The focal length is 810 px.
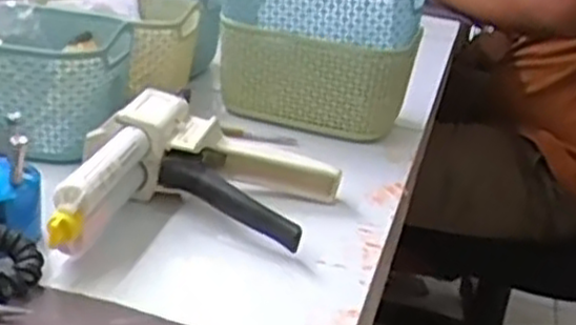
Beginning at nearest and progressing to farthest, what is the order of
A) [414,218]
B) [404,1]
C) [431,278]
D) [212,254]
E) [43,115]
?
1. [212,254]
2. [43,115]
3. [404,1]
4. [414,218]
5. [431,278]

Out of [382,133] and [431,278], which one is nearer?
[382,133]

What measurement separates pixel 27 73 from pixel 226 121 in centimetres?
21.1

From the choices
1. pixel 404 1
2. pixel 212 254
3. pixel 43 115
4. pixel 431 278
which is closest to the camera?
pixel 212 254

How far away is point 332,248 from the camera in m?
0.502

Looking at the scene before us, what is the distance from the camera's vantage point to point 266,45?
25.66 inches

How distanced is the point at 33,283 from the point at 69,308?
2.6 centimetres

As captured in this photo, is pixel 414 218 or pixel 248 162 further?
pixel 414 218

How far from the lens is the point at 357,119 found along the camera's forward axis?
657mm

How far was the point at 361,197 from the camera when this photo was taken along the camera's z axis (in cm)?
57.5

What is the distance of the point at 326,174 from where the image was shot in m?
0.547

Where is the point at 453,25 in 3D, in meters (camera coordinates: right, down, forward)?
(0.227, -0.187, 1.117)

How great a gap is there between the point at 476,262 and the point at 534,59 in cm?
34.5

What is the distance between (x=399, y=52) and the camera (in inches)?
25.45

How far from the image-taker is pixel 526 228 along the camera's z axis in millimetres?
1319

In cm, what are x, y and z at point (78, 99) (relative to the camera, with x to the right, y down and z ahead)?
(-14.1, -4.2, 54.6)

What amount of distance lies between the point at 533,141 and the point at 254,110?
29.23 inches

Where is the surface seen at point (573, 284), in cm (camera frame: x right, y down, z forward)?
(44.4, 19.0, 127.0)

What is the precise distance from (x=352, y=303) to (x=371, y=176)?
0.583 ft

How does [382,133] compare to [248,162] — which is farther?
[382,133]

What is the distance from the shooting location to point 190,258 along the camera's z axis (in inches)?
18.82

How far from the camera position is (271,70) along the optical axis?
0.662 m

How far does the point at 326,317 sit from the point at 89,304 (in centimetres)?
12.3
